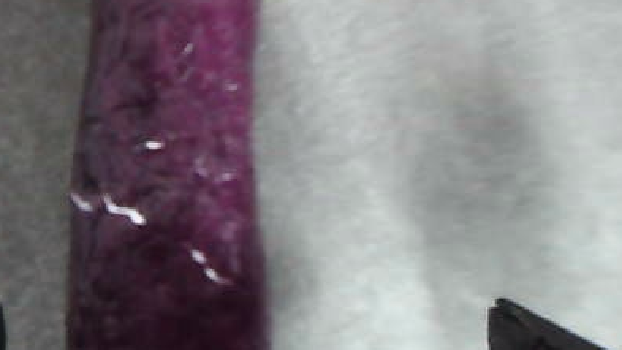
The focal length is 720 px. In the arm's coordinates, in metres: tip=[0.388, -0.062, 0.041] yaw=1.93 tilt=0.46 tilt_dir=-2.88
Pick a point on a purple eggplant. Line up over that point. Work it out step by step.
Purple eggplant: at (168, 319)
Going straight down, the gripper lands at: (248, 326)
Gap right in the image ≈ -0.014 m
Gap up in the image ≈ 0.002 m
Image right, in the arm's axes = (cos(yaw), sin(yaw)) = (cos(1.93), sin(1.93)) = (-0.352, 0.936)
Image up, in the arm's axes = (-sin(yaw), cos(yaw)) = (-0.936, -0.352)
Move = gap right · image right + gap up · image up = -0.014 · (-0.352, 0.936) + 0.002 · (-0.936, -0.352) = (0.003, -0.014) m
Target = tip + move = (0.388, -0.062) + (0.003, -0.014) = (0.391, -0.076) m
Distance to move = √(0.003² + (-0.014)²) = 0.014 m
Lined up to begin with (within 0.02 m)? 0.014 < 0.02, so yes
